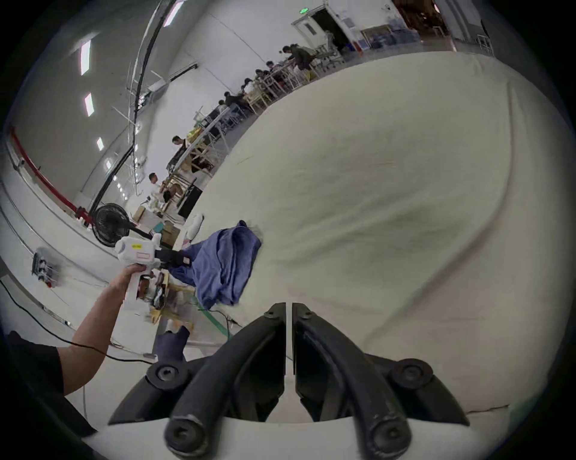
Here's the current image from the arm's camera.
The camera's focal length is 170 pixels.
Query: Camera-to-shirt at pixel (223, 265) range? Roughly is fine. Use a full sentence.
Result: From the lens, the shirt at pixel (223, 265) is about 379 millimeters away.
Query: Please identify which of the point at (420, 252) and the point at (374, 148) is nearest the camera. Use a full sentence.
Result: Between the point at (420, 252) and the point at (374, 148), the one more in the foreground is the point at (420, 252).
